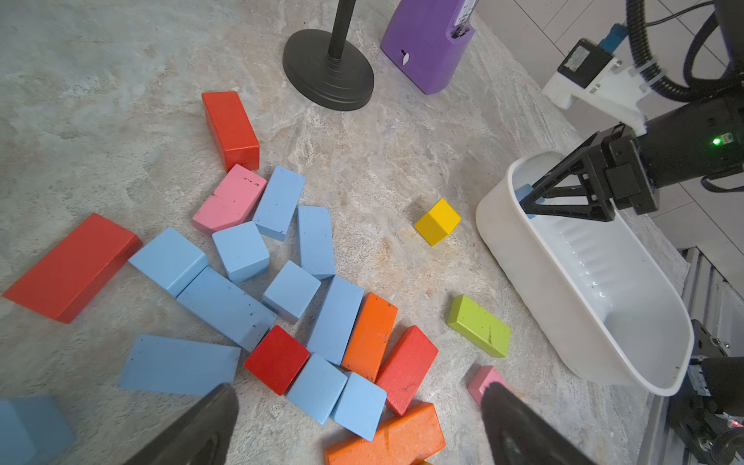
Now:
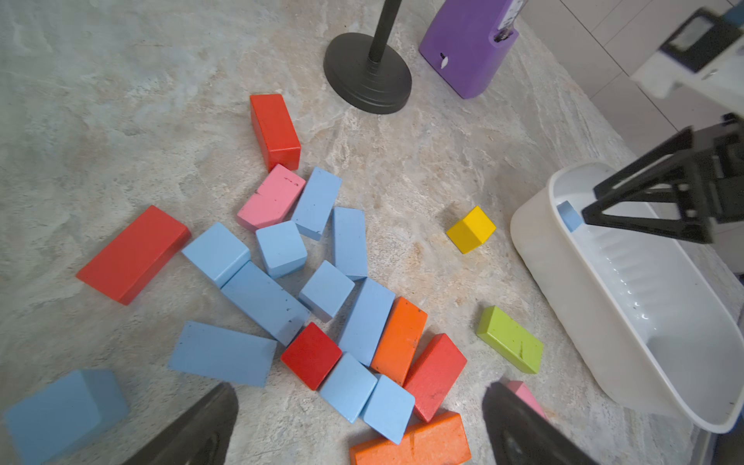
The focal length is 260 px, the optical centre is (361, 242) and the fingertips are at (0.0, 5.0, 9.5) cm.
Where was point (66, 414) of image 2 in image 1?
out of view
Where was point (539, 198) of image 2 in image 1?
[500, 188]
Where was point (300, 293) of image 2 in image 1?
[264, 296]
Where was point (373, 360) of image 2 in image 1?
[343, 358]
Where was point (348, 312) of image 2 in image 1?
[317, 311]
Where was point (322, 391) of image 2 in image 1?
[290, 394]
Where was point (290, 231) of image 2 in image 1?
[251, 233]
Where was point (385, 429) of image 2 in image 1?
[357, 427]
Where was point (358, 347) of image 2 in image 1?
[327, 346]
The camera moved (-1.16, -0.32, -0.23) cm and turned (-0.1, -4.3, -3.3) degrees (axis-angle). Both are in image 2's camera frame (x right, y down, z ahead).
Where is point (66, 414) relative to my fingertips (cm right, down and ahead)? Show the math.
In image 1: out of view, so can't triangulate
Estimated depth ≈ 12.4 cm
Right of the camera ≈ -14.2 cm
Down from the camera ≈ 7.7 cm
From the fingertips = (right, down, depth) - fingertips = (-14.2, 7.7, 12.4) - (0.0, 5.0, 9.5) = (-14.2, 2.7, 2.9) cm
Is that point where the fingertips would close? no
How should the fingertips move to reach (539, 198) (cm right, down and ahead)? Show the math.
In image 1: (500, 188)
Lens distortion: small
Corrected for the turn = (500, 188) rotated by (0.1, 4.3, 3.3) degrees = (529, 194)
Disparity in x = 529 - 539 = -10 px
Pixels from centre = 529 - 361 = 168 px
Depth = (focal length × move right - pixels from centre × move ahead) / disparity = (260 × (-1.16) - 168 × (-0.23)) / (-10) = (-301.6 - (-38.64)) / (-10) = -262.96 / (-10) = 26.3 cm
Right of the camera ≈ 18.1 cm
Down from the camera ≈ -4.2 cm
From the fingertips = (right, down, depth) - fingertips = (18.1, -4.2, 26.3) - (0.0, 5.0, 9.5) = (18.1, -9.2, 16.8) cm
Is that point where the fingertips would close? no
